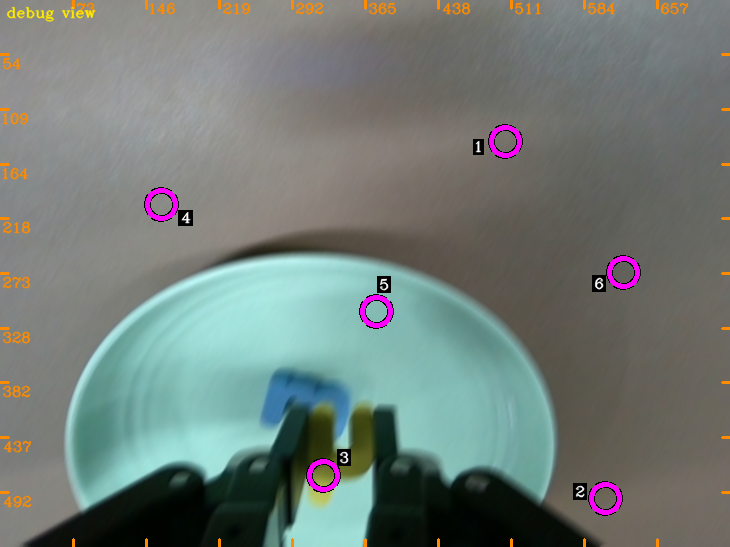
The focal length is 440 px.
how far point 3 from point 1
~0.134 m.
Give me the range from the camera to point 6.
~0.185 m.
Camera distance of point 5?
~0.180 m.
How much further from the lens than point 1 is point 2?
~0.072 m.
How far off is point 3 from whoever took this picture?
~0.144 m.
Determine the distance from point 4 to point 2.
~0.261 m.
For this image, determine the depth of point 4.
~0.165 m.
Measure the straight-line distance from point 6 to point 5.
~0.105 m.
